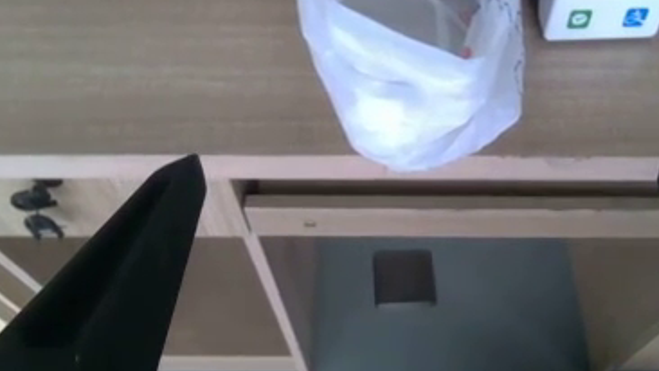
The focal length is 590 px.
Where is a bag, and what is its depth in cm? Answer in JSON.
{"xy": [416, 51], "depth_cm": 32.0}
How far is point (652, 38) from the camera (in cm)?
48.7
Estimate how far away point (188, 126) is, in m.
0.430
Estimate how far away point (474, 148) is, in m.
0.384
